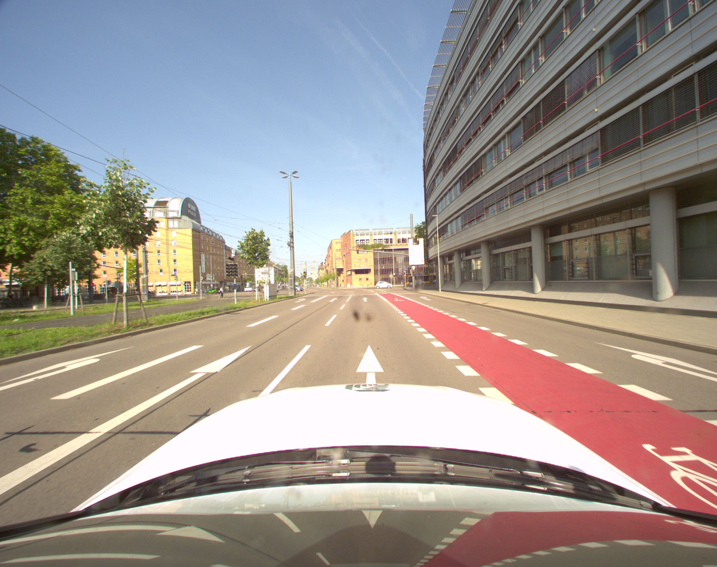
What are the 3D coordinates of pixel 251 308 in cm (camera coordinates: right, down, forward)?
(-693, 164, 1660)

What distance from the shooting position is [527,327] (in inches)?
333

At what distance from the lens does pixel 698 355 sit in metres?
5.22

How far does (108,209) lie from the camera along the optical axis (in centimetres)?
878

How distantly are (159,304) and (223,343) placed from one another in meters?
27.5

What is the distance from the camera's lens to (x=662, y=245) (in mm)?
9422

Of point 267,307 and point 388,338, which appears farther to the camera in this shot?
point 267,307

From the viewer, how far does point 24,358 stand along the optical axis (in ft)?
18.3

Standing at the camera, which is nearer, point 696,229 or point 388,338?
point 388,338

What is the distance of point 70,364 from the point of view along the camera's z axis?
527 cm

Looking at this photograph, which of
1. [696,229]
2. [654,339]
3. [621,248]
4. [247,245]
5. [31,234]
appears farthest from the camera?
[31,234]

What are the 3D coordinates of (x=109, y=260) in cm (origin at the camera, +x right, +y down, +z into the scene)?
(-7325, -594, 7727)

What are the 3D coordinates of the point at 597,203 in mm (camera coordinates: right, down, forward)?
(9871, -3266, 11306)

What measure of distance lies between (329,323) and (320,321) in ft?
3.00

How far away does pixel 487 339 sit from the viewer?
6.98 m

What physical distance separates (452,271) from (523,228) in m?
17.3

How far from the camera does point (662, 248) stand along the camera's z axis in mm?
9434

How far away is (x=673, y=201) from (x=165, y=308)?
98.6 ft

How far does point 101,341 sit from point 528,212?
62.7 feet

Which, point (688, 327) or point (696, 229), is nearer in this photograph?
point (688, 327)

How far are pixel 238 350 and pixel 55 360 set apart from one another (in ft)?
11.9

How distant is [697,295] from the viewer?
8696mm

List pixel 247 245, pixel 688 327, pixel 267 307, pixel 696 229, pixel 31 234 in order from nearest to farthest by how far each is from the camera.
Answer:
pixel 688 327 → pixel 696 229 → pixel 267 307 → pixel 247 245 → pixel 31 234
